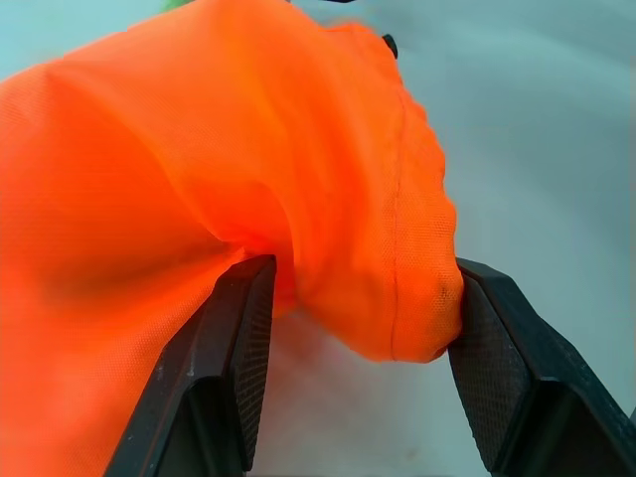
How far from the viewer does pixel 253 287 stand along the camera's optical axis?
81mm

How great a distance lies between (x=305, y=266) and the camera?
9.0 cm

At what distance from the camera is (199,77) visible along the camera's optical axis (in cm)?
9.7

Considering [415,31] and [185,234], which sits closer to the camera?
[185,234]

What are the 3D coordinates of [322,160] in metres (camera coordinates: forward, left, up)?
(0.090, -0.001, 0.018)

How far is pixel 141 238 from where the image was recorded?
10.2 centimetres

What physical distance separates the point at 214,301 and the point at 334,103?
5.1 centimetres

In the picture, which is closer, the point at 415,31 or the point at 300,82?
the point at 300,82

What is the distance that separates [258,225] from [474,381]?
0.06 meters

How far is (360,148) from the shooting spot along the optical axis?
0.09 metres

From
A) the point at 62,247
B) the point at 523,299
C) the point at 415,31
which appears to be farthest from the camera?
the point at 415,31

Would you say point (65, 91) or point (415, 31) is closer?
point (65, 91)

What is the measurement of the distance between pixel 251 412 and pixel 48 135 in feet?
0.25

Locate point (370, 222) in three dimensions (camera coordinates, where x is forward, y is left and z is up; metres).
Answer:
(0.080, -0.011, 0.004)

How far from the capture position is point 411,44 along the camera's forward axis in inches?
9.24

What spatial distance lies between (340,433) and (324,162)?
0.250 ft

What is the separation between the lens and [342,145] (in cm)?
8.7

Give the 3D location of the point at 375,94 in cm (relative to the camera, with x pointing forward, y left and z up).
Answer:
(9.4, -1.4, 3.5)

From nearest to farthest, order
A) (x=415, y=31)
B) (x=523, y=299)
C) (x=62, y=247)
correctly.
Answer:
(x=523, y=299) < (x=62, y=247) < (x=415, y=31)

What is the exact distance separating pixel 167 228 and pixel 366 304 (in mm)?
56

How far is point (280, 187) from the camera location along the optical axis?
9.1 centimetres

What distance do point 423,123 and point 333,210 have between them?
33mm

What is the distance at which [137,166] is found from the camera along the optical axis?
9.5 cm
